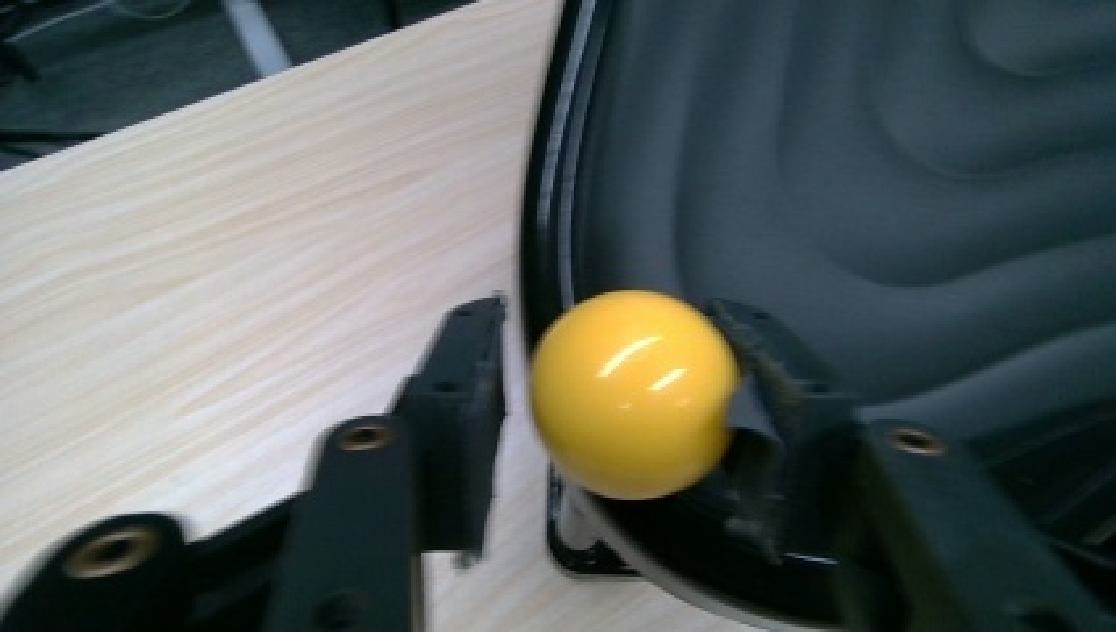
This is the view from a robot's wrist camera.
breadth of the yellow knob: 0.03 metres
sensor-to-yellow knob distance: 0.08 metres
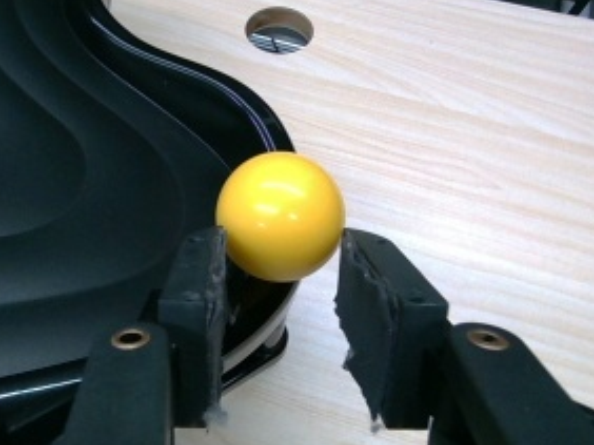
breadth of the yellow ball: 0.04 metres
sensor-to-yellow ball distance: 0.11 metres
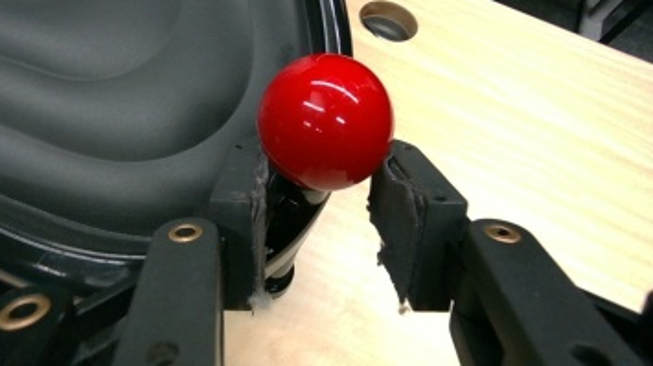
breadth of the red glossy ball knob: 0.03 metres
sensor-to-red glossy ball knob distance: 0.08 metres
